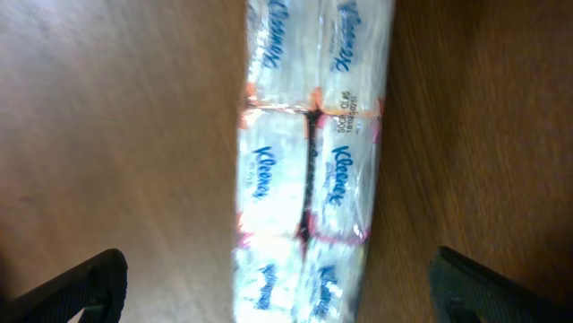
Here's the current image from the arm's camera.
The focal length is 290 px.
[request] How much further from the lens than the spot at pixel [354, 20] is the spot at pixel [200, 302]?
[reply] 0.103m
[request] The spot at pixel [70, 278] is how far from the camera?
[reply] 0.072m
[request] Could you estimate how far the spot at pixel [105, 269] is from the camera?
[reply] 0.082m
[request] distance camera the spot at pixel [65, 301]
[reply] 0.068m
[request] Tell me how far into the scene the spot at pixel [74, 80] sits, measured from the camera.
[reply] 0.189m
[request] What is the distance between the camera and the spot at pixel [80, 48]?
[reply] 0.185m
